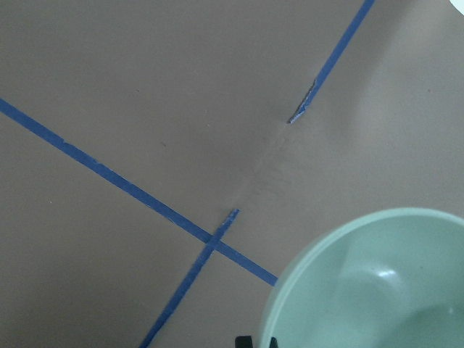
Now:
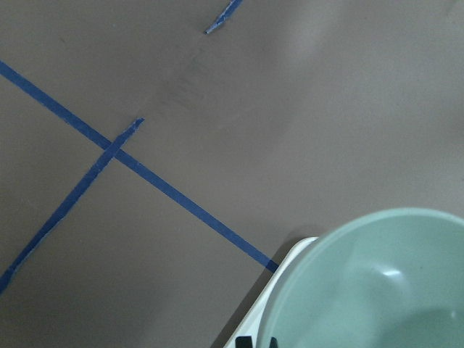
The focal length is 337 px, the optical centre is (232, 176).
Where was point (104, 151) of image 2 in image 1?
[205, 244]
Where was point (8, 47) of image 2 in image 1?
[116, 156]
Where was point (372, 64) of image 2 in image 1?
[440, 134]
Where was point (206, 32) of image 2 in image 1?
[290, 122]
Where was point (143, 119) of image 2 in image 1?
[238, 210]
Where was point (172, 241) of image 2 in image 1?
hidden
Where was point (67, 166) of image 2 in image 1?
[174, 263]
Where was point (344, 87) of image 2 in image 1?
[417, 159]
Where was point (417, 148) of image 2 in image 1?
out of view
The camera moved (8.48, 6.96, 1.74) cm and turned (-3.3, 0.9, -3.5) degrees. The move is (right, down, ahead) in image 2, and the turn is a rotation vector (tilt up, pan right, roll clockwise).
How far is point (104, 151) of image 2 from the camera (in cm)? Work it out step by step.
Match in image 1: (205, 244)
Lens distortion: small
Corrected for the turn = (205, 244) rotated by (3.3, -0.9, 3.5) degrees = (196, 222)
Parallax in x = 196 - 104 = 92 px
Pixels from centre = 196 - 232 = -36 px
Depth = (focal length · move right - pixels from centre · move ahead) / parallax = (337 · 8.48 - (-36) · 1.74) / 92 = (2857.76 - (-62.64)) / 92 = 2920.4 / 92 = 31.7 cm
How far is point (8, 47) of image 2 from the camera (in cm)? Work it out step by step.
Match in image 1: (116, 156)
Lens distortion: small
Corrected for the turn = (116, 156) rotated by (3.3, -0.9, 3.5) degrees = (111, 129)
Parallax in x = 111 - 8 = 103 px
Pixels from centre = 111 - 232 = -121 px
Depth = (focal length · move right - pixels from centre · move ahead) / parallax = (337 · 8.48 - (-121) · 1.74) / 103 = (2857.76 - (-210.54)) / 103 = 3068.3 / 103 = 29.8 cm
